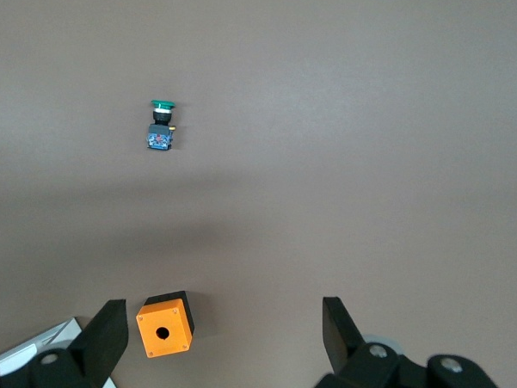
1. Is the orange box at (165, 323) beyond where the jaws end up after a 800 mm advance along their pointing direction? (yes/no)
no
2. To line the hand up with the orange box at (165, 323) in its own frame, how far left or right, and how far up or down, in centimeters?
12.0 cm to the left, 21.6 cm down
